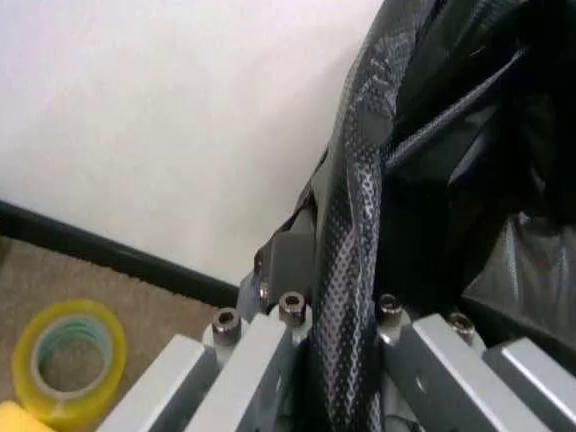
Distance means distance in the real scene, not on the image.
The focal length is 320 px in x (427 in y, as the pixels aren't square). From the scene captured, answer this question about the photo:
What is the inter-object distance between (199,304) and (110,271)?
14.3cm

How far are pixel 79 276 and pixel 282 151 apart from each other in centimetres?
33.4

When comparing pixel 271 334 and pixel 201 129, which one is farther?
pixel 201 129

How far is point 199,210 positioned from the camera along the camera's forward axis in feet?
1.611

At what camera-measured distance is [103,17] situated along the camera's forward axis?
0.351m

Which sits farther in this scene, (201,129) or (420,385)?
(201,129)

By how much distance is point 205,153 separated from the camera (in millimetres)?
444

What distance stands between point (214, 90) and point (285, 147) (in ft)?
0.356

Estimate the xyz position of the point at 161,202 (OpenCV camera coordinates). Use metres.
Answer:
(-0.186, -0.015, 0.478)

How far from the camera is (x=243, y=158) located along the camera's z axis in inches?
17.79

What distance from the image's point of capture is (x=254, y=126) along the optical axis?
430mm

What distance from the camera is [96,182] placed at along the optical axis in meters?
0.451

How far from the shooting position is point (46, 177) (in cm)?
44.0

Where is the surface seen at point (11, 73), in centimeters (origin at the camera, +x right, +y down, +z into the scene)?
(-31.4, -12.1, 37.1)

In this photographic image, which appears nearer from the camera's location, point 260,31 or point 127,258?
point 260,31

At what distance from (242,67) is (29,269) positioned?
0.371 m

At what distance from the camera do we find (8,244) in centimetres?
46.1

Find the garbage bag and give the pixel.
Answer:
(455, 134)
